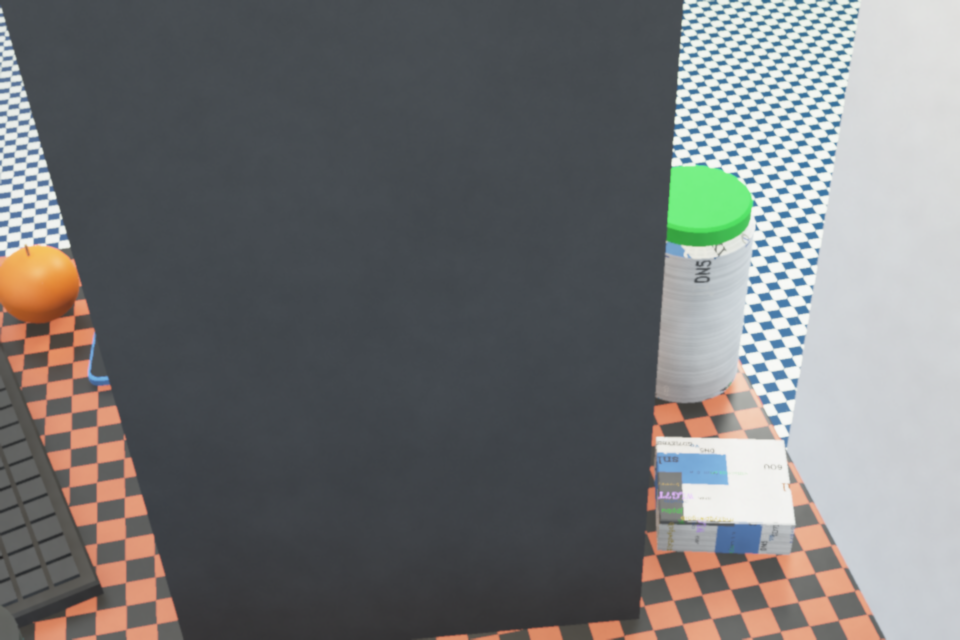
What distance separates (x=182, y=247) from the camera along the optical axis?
606 millimetres

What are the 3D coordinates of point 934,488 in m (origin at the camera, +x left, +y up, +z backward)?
(-0.379, -0.140, -1.137)

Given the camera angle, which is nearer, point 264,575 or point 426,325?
point 426,325

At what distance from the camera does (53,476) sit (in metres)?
0.897

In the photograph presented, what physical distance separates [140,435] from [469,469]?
0.554 ft

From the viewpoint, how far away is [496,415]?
69.2 centimetres

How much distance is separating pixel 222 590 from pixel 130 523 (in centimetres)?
14.7

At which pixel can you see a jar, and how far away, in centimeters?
(704, 283), 87.2 centimeters

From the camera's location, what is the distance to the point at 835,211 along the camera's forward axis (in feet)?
4.094

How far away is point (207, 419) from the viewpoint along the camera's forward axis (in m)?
0.676

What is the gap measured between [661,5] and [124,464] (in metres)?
0.537

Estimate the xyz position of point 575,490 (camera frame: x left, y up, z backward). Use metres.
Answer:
(-0.051, -0.092, -0.734)

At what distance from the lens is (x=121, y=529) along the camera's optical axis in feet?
2.884

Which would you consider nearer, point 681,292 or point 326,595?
point 326,595

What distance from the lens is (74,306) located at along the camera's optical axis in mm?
1052

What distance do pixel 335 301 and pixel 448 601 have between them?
234mm

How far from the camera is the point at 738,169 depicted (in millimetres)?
2485

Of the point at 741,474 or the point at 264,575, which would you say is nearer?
the point at 264,575
